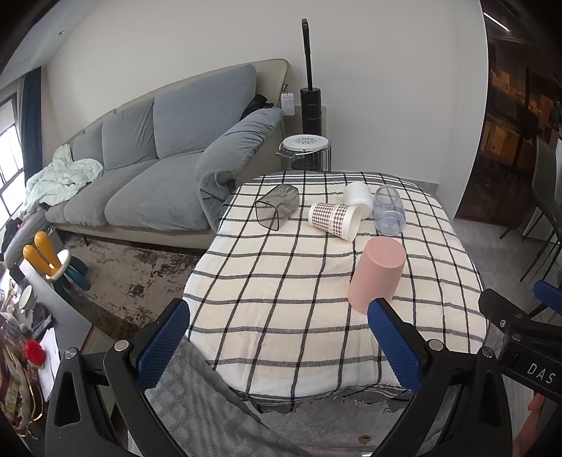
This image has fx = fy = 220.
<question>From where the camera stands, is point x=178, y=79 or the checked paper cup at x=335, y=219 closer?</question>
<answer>checked paper cup at x=335, y=219</answer>
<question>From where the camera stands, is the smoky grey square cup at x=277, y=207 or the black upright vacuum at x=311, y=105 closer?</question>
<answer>smoky grey square cup</answer>
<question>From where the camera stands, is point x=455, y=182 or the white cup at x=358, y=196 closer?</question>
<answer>white cup at x=358, y=196</answer>
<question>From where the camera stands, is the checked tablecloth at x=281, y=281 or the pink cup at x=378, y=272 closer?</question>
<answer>pink cup</answer>
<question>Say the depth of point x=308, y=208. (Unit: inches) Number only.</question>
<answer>20.2</answer>
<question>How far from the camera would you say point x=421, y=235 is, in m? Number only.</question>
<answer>0.408</answer>
